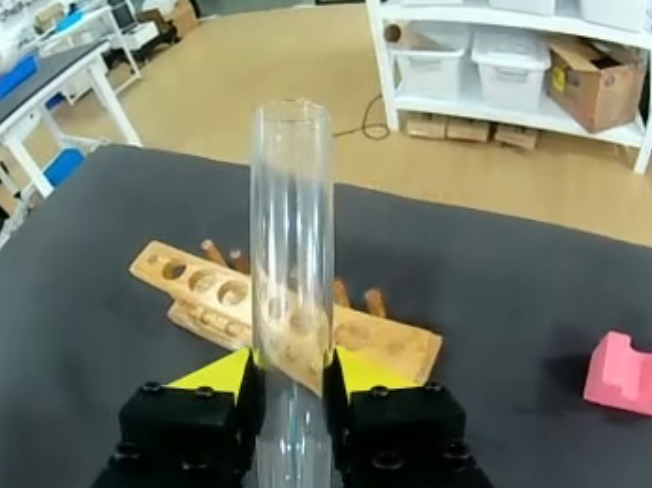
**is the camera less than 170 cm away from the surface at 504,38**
yes

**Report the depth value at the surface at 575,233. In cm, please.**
33.4 cm

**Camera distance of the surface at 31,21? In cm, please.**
321.9 cm

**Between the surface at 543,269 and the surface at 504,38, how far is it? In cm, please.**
138.6 cm

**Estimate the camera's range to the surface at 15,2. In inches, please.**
117.0 in

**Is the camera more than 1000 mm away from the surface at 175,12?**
yes

